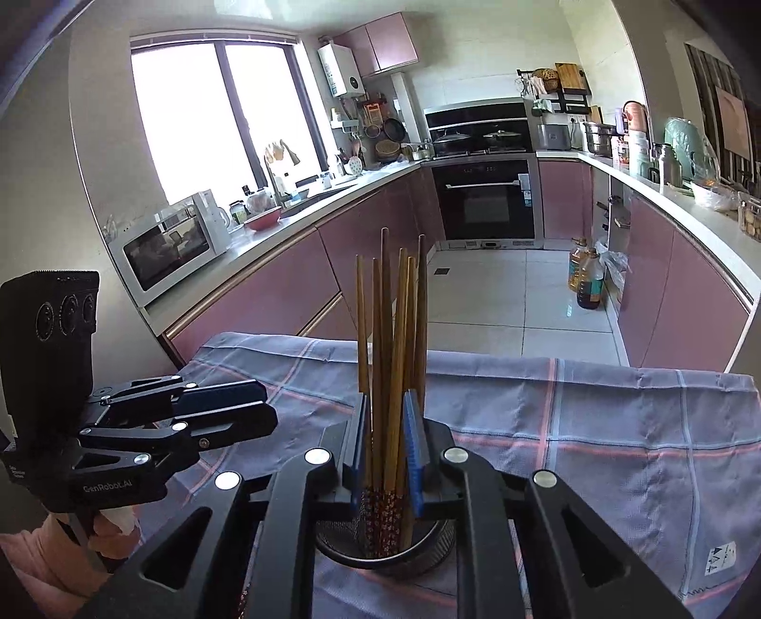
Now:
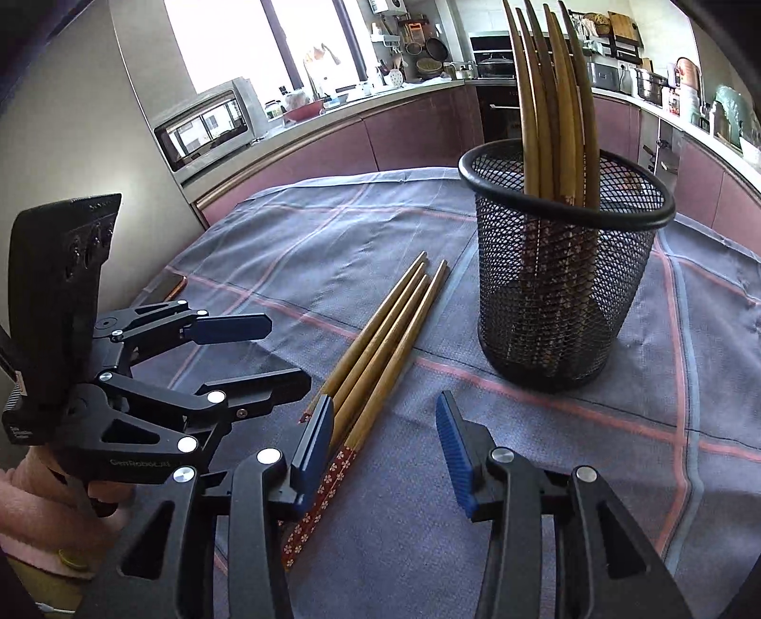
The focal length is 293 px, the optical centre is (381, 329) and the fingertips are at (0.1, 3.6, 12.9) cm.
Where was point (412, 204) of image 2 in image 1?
[329, 396]
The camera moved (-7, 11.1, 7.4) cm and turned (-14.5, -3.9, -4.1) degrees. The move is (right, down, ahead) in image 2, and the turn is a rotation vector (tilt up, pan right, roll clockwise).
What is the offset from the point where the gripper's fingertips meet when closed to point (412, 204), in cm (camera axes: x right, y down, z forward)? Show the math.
Same point in image 1: (329, 396)
Lens distortion: too large to triangulate
Depth by eye: about 26.9 cm
Right of the camera: about 3.0 cm
Down from the camera: about -12.4 cm
From the fingertips = (right, down, depth) - fingertips = (3.0, -12.4, 26.9) - (0.1, 3.6, 12.9) = (2.9, -16.0, 14.0) cm
Between the fingers? no
